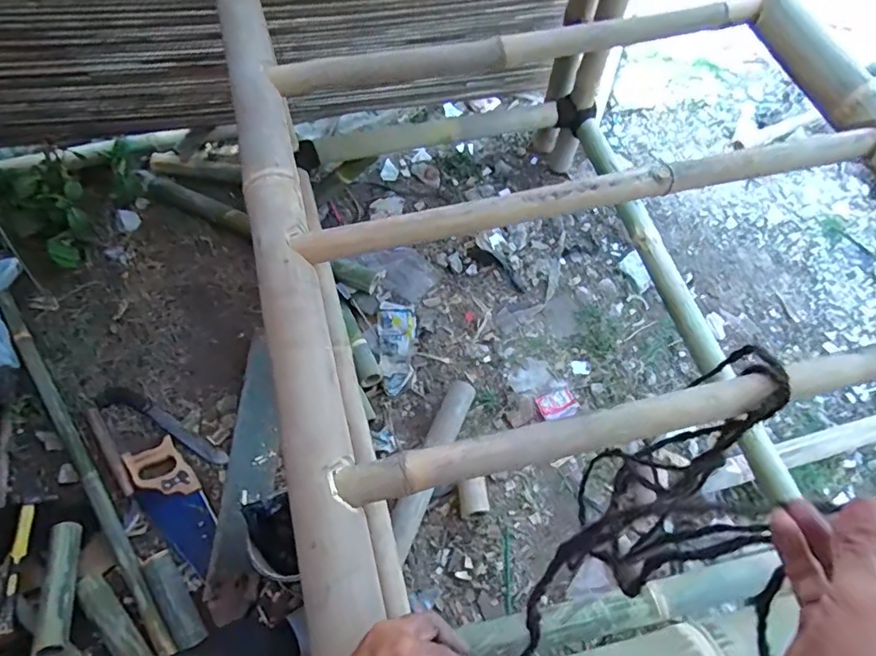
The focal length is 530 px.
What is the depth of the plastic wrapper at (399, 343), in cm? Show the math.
Edge pixels: (398, 304), (392, 396)
True span ≈ 26.8 cm
Span in the image = √((398 - 392)² + (396 - 304)²) = 92 px
Distance = focal length × true span / span in the image = 530 × 26.8 / 92 = 154.4 cm
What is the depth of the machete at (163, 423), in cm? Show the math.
Edge pixels: (100, 392), (228, 456)
True span ≈ 36.4 cm
Span in the image = √((228 - 100)² + (456 - 392)²) = 143 px
Distance = focal length × true span / span in the image = 530 × 36.4 / 143 = 134.9 cm
